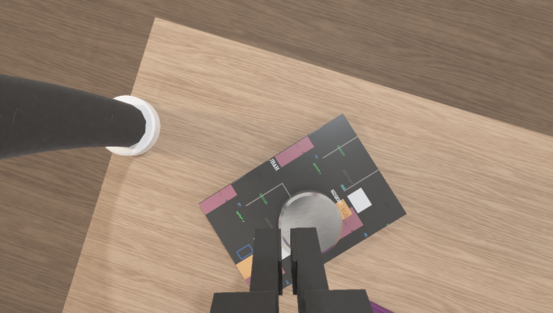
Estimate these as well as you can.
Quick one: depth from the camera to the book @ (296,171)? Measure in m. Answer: approximately 0.410 metres
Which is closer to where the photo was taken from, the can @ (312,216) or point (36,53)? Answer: the can @ (312,216)
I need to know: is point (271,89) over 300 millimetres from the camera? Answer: yes
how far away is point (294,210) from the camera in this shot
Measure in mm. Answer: approximately 375 millimetres
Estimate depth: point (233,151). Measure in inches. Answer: approximately 17.1 inches
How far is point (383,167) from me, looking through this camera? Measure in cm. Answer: approximately 42.4 centimetres
